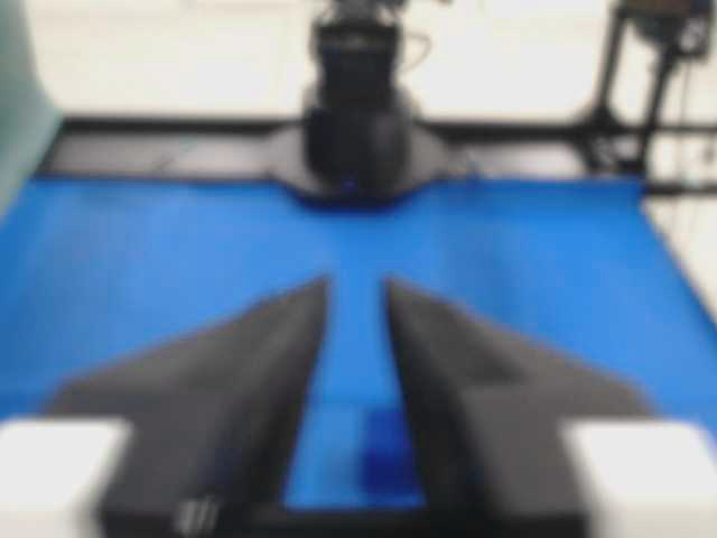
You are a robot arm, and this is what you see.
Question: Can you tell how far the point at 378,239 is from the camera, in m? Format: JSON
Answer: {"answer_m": 0.718}

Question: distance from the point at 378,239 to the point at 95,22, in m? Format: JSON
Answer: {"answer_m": 2.697}

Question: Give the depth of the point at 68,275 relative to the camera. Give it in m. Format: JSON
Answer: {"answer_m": 0.664}

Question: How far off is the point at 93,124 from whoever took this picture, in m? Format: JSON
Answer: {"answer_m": 0.948}

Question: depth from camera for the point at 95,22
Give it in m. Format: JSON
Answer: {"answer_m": 2.981}

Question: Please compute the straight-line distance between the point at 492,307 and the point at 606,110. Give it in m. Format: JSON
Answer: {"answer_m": 0.426}

